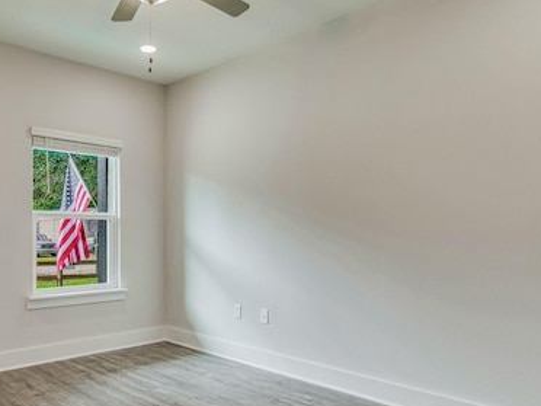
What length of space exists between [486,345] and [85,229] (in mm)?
3444

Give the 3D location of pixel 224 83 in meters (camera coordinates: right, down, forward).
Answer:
(-0.44, -1.10, 4.48)

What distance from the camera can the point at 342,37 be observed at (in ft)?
12.1

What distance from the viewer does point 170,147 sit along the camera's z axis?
497 centimetres

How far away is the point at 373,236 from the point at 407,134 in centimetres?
71

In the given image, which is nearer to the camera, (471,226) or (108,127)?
(471,226)

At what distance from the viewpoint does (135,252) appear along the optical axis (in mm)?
4696

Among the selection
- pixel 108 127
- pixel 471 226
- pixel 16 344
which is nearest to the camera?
pixel 471 226

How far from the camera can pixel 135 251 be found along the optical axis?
185 inches

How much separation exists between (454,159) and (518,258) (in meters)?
0.69

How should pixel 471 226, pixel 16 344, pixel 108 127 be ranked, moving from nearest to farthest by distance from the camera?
pixel 471 226 < pixel 16 344 < pixel 108 127

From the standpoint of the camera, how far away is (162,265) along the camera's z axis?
16.1 feet

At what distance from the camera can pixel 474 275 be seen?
9.82 feet

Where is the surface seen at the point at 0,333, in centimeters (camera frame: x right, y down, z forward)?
(-223, 108, 363)

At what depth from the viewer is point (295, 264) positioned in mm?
3832

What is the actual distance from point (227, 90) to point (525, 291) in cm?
288

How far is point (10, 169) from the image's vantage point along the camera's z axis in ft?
12.4

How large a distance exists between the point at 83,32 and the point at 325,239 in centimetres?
246

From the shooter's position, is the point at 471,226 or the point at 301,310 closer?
the point at 471,226

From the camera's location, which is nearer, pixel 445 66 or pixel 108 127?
pixel 445 66

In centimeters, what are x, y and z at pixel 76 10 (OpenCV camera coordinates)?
(-137, -135, 331)

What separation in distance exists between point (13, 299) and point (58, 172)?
1.21 m

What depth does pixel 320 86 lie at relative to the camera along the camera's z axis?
12.5 feet
